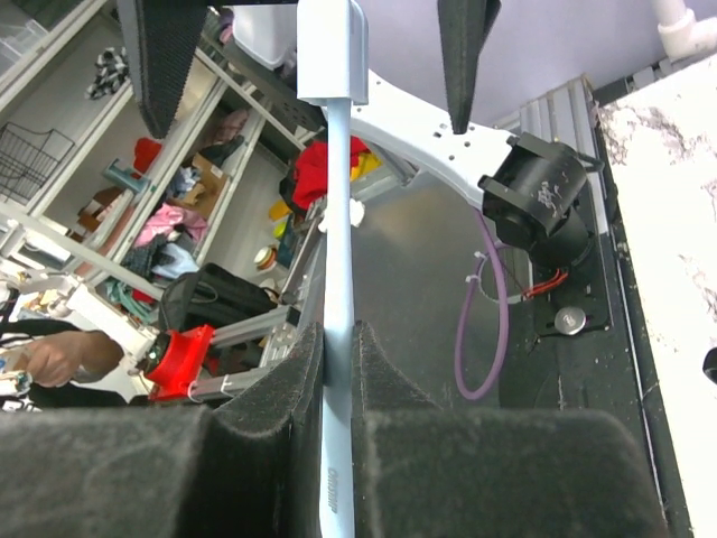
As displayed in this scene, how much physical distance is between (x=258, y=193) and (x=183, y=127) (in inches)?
28.06

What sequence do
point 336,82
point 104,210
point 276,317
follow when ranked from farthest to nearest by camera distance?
1. point 104,210
2. point 276,317
3. point 336,82

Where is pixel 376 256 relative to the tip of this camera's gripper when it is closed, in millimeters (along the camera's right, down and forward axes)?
(31, -46, 575)

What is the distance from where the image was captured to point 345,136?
12.3 cm

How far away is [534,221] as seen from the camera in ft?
1.25

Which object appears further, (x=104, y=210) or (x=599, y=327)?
(x=104, y=210)

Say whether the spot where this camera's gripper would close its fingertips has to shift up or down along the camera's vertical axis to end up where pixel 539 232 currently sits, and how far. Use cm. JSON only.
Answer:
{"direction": "up", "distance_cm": 5.5}

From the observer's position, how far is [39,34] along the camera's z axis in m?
1.99

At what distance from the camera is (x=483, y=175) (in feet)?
1.29

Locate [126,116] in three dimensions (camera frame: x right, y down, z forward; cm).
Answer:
(-120.5, -79.7, 222.0)

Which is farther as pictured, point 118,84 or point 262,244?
point 262,244

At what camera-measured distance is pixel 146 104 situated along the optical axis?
0.12m

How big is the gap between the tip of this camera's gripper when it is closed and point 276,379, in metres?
0.06

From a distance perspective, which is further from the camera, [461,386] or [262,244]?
[262,244]

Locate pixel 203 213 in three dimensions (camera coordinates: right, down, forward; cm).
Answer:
(-77.7, -28.7, 214.7)

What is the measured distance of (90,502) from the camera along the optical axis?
30 millimetres

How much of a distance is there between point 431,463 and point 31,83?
2.46m

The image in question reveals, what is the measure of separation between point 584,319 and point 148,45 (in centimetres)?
42.1

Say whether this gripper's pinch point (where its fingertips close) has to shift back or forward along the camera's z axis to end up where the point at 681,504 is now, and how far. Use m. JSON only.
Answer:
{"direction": "forward", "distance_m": 0.159}

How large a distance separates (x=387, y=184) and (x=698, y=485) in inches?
24.75

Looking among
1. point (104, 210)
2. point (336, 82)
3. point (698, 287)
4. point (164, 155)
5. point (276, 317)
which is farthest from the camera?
point (164, 155)

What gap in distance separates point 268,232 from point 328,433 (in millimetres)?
2741

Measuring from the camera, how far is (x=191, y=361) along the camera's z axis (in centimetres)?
89.2

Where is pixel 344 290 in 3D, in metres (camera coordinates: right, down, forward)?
(-0.005, 0.006, 0.132)

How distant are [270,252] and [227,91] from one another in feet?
3.44

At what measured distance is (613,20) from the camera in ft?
1.77

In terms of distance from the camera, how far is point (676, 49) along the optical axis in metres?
0.51
